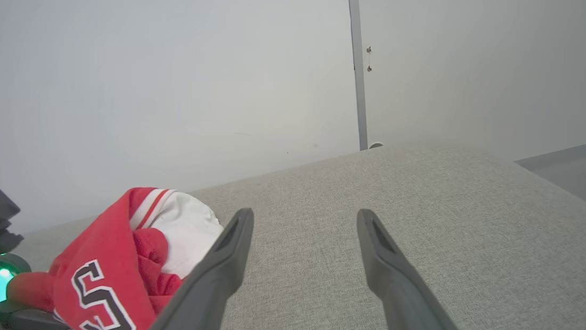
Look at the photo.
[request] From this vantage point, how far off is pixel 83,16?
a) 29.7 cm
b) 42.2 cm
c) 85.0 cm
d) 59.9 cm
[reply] b
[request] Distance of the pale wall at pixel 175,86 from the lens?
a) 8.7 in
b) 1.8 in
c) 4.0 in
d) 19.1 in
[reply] d
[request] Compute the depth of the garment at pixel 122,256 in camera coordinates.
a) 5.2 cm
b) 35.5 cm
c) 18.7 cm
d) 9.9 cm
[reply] c
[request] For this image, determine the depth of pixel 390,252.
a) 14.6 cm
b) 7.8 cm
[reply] b
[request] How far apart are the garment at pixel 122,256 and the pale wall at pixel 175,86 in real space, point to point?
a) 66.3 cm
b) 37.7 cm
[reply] b
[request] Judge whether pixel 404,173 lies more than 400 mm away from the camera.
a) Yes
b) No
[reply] b
